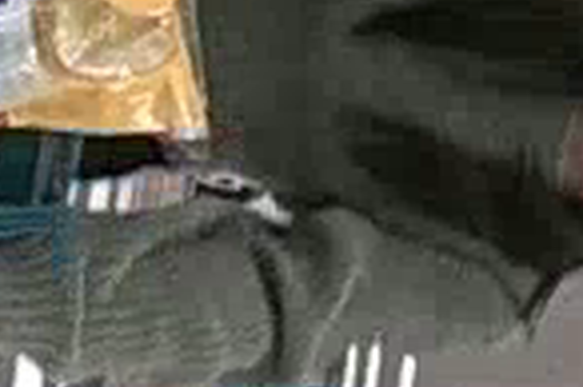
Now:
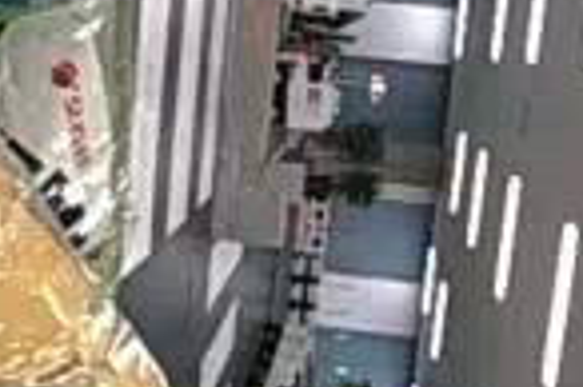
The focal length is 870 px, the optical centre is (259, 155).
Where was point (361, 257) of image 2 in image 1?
out of view
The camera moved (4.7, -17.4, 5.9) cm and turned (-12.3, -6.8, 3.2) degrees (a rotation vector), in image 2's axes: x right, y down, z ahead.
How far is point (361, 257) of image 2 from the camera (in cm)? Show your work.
Same point in image 1: out of view, so can't triangulate
Depth by eye ≈ 1522.3 cm
